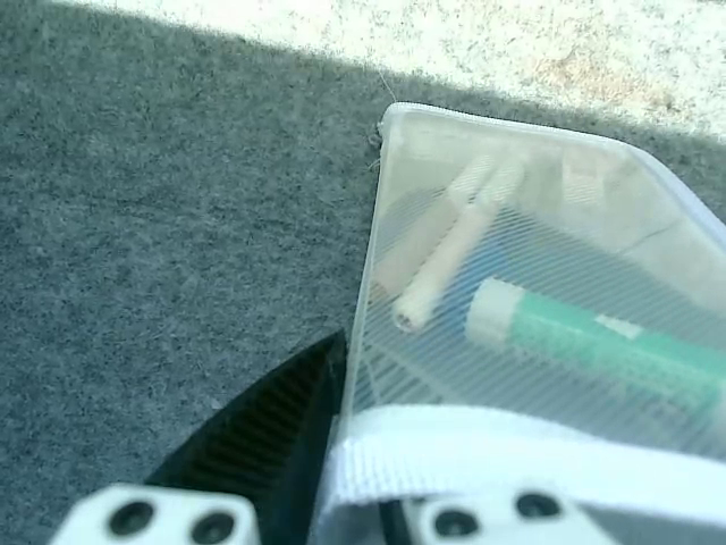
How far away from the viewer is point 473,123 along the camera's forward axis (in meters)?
0.253

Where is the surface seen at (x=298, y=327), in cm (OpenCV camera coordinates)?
(-3.4, 2.9, 27.3)

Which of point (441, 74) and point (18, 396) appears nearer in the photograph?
point (441, 74)

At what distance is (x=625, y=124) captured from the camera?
258 millimetres

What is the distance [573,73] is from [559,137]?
0.035 meters

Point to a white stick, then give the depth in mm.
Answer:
[448, 261], 229 mm

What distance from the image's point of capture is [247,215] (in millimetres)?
268

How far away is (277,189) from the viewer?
26.6 centimetres

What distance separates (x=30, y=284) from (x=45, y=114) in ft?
0.294

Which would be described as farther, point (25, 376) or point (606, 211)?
point (25, 376)

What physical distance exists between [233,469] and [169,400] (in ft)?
0.685

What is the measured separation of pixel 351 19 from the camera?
257 millimetres

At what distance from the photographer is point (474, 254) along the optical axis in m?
0.230

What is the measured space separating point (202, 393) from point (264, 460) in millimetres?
199

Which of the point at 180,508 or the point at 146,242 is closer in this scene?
the point at 180,508

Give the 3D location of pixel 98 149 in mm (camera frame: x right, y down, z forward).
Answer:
(-137, -64, 266)

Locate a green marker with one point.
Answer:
(590, 346)

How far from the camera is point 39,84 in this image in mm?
264

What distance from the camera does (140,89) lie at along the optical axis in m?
0.262
